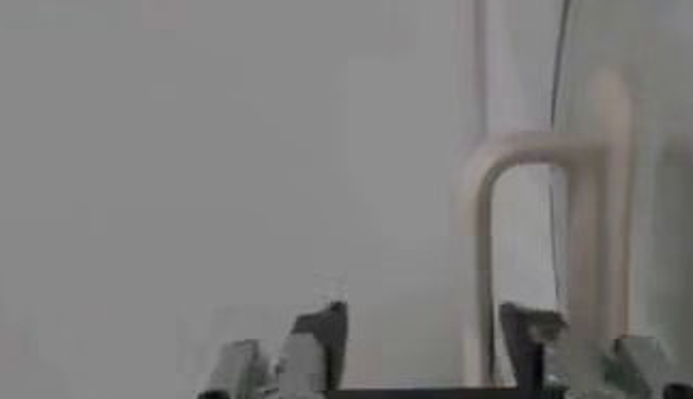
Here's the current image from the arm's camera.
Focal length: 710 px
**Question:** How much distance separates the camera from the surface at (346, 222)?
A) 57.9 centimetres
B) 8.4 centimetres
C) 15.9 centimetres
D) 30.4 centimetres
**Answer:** A

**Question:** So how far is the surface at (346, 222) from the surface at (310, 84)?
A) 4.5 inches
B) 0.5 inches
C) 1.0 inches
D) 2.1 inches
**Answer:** A

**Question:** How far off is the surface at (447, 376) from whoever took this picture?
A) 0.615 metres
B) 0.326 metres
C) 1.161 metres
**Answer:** A

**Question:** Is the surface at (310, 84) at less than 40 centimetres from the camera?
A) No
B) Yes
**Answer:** A

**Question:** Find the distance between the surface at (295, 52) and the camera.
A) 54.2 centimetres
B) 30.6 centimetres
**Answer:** A

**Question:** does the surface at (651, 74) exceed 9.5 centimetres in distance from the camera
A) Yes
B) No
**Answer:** A

